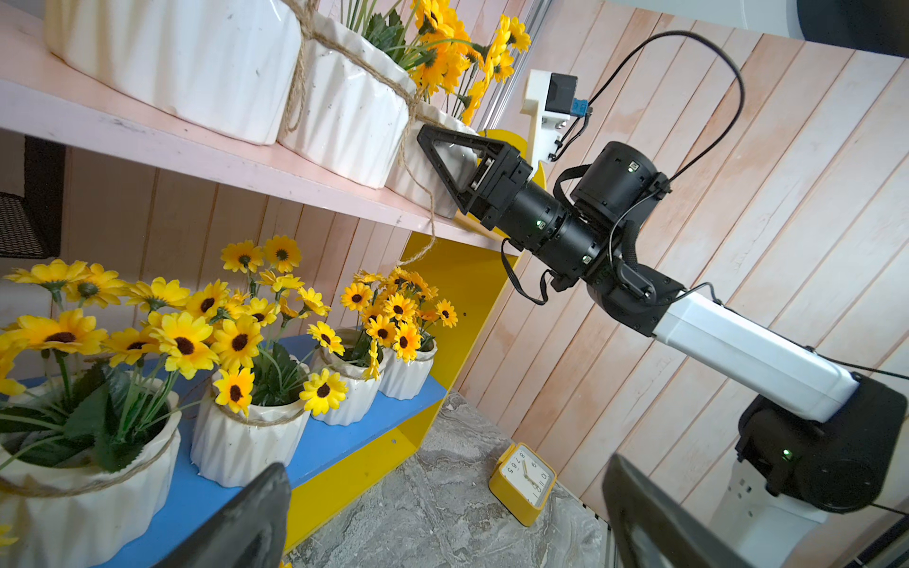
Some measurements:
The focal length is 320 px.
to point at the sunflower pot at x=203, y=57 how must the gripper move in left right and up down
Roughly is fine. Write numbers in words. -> four inches left and four inches up
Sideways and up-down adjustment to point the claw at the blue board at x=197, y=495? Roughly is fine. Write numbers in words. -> eight inches left and seven inches down
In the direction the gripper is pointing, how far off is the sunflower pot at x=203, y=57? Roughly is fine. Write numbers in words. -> four inches
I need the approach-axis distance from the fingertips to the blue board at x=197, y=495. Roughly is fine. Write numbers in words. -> four inches
